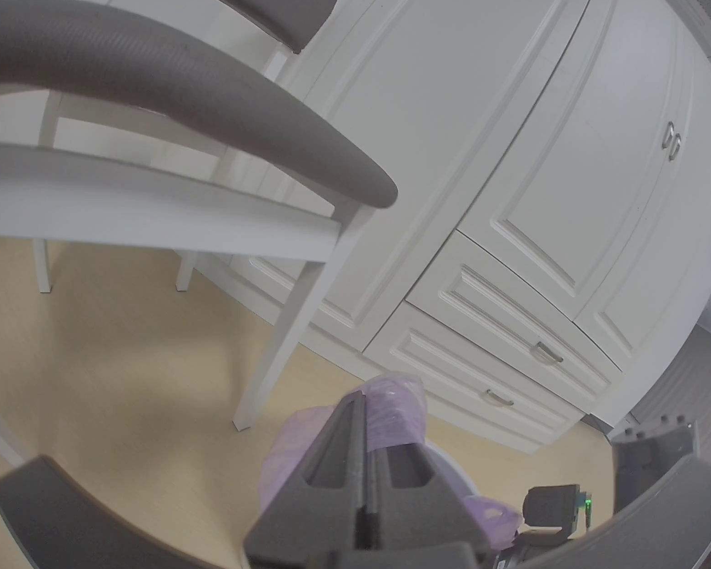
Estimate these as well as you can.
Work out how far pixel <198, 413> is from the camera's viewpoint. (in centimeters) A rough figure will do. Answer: 32 cm.
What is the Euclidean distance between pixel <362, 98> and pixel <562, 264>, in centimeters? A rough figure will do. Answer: The distance is about 55 cm.
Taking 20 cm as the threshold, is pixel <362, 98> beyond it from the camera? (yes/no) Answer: yes
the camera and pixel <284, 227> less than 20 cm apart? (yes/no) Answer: yes
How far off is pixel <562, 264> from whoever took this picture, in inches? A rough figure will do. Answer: Looks like 16 in.
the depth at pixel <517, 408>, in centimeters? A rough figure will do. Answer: It's roughly 55 cm from the lens.
